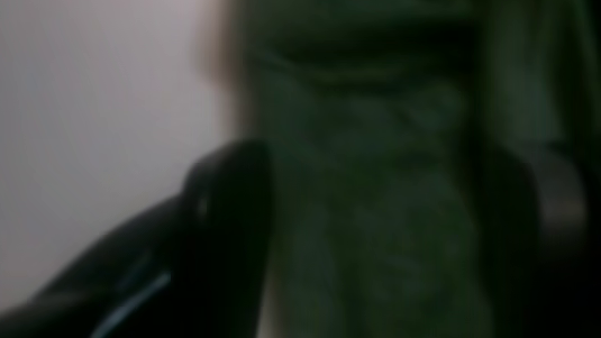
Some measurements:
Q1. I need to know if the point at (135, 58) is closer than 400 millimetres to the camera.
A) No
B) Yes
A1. B

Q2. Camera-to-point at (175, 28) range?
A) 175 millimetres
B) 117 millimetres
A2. A

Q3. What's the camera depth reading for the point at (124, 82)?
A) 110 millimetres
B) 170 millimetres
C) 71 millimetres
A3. B

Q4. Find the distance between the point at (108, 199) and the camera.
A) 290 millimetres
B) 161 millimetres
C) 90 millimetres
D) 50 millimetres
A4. B

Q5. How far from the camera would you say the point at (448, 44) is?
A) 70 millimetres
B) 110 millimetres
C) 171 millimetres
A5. C

